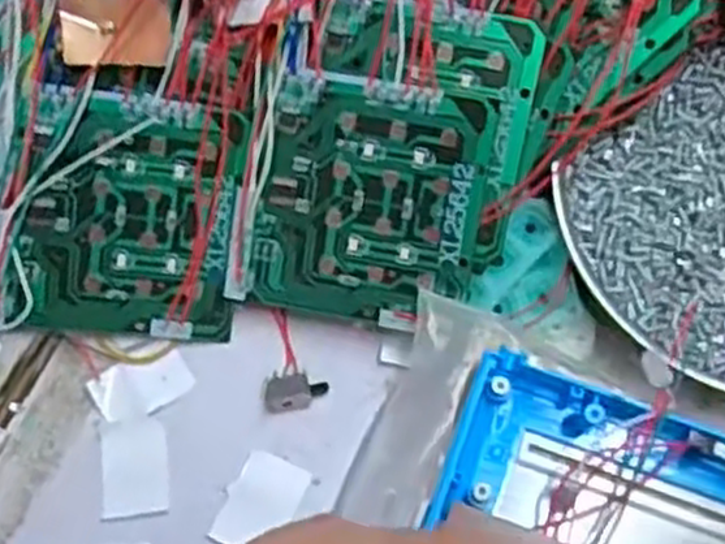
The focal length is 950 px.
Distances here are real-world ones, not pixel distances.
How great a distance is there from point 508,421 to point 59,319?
137 millimetres

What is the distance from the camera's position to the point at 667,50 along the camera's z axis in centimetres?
28.3

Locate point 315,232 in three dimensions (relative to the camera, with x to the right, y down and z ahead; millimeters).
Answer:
(-14, -12, 288)

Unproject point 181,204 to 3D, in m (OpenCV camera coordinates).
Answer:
(-0.055, -0.020, 0.291)

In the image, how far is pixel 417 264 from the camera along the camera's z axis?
11.22 inches

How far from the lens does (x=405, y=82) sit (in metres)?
0.279

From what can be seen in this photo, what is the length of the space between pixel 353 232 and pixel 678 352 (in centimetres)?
10.3

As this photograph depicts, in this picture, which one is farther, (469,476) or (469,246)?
(469,246)

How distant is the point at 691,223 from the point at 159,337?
6.72 inches

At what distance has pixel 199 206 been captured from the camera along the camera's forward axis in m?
0.292

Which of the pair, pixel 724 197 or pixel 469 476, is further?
pixel 724 197

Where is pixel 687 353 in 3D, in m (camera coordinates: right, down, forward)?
(0.096, 0.024, 0.281)

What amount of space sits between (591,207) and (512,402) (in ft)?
0.243

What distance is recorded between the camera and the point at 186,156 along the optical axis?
0.289 meters

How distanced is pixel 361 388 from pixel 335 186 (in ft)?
0.207

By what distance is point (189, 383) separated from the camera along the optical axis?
0.976 ft

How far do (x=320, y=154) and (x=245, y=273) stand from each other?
0.044 metres

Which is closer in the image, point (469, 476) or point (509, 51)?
point (469, 476)

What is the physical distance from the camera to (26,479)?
0.290 metres

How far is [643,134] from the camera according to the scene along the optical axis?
308mm

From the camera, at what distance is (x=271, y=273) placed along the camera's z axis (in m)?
0.293
